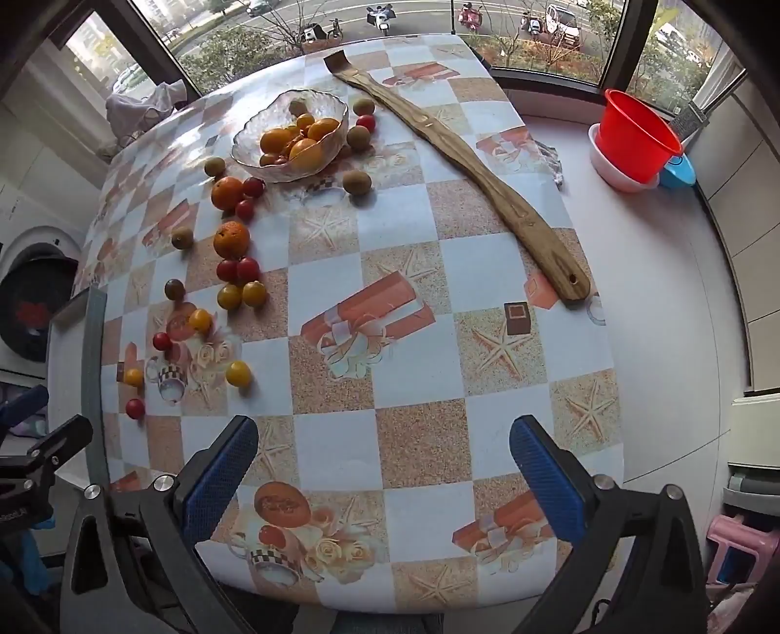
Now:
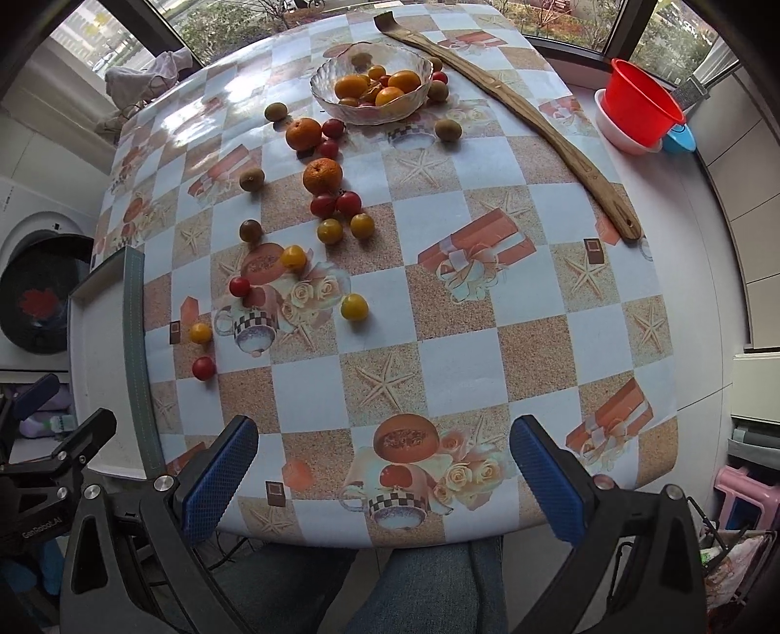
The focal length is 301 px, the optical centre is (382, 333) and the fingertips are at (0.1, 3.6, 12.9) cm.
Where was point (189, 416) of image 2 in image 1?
[126, 446]
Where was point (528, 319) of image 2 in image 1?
[413, 402]
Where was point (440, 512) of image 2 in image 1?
[312, 578]
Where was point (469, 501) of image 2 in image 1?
[340, 575]
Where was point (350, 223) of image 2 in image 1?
[242, 291]
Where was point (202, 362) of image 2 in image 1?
[133, 402]
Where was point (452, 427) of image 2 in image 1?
[322, 503]
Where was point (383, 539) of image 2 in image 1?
[266, 588]
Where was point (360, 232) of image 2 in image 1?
[251, 301]
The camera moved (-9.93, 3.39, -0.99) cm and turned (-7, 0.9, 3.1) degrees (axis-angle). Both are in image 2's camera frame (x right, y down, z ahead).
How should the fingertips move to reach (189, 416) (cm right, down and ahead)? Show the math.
In image 1: (126, 446)
Lens distortion: too large to triangulate
Depth by eye ≈ 26.6 cm
Right of the camera ≈ -20.8 cm
Down from the camera ≈ 8.9 cm
From the fingertips = (right, down, depth) − fingertips = (-20.8, 8.9, 26.6) − (0.1, 3.6, 12.9) = (-20.9, 5.3, 13.7) cm
Would the fingertips close on that exact spot? no
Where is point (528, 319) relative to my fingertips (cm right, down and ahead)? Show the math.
In image 1: (413, 402)
Lens distortion: too large to triangulate
Depth by eye ≈ 22.7 cm
Right of the camera ≈ 12.0 cm
Down from the camera ≈ -1.1 cm
From the fingertips = (right, down, depth) − fingertips = (12.0, -1.1, 22.7) − (0.1, 3.6, 12.9) = (11.9, -4.7, 9.8) cm
Would the fingertips close on that exact spot? no
